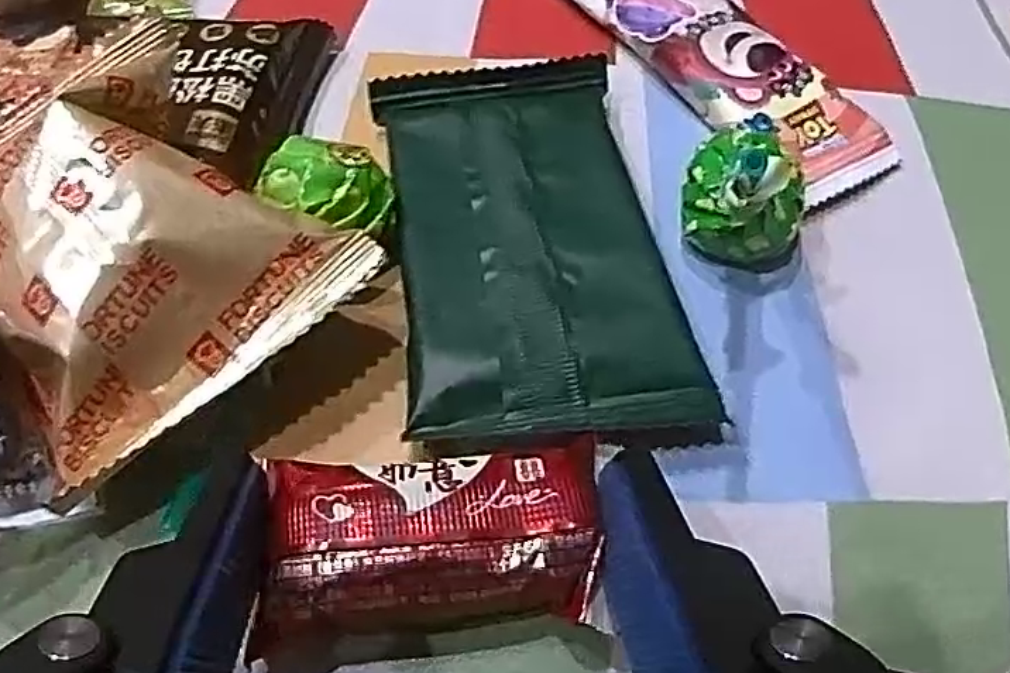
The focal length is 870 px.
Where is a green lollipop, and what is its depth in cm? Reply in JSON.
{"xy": [737, 192], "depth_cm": 15.0}
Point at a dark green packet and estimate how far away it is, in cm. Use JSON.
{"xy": [532, 256], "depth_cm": 15.6}
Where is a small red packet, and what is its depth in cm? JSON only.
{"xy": [426, 524], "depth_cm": 11.1}
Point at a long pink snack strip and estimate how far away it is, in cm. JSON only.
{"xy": [701, 44], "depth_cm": 19.3}
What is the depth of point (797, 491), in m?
0.133
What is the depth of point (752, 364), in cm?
15.0
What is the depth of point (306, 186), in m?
0.152
